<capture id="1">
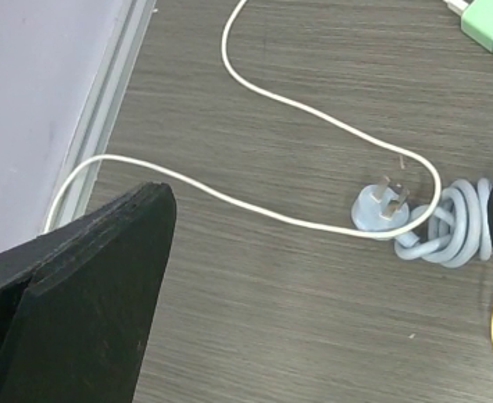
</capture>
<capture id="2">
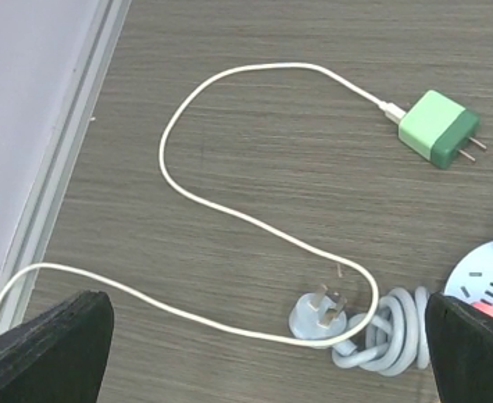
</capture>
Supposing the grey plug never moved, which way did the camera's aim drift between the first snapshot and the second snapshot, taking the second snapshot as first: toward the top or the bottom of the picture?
The bottom
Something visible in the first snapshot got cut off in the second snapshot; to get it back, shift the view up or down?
Down
